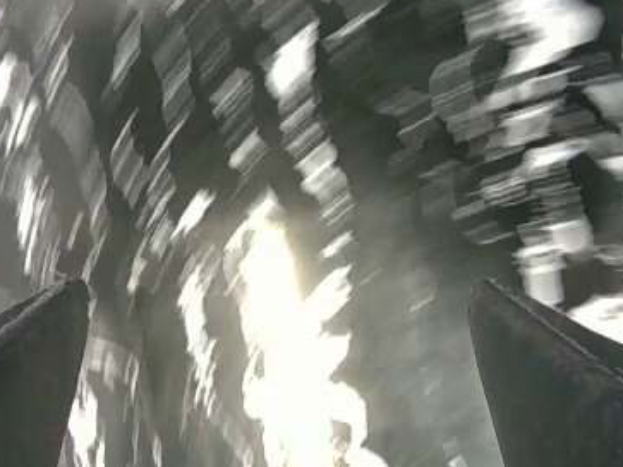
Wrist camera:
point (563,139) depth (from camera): 32.0 centimeters
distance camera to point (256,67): 35.9 centimeters
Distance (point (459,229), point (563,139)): 6.5 centimeters
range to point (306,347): 37.3 centimeters
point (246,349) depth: 38.4 centimeters
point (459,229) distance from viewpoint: 34.0 centimeters
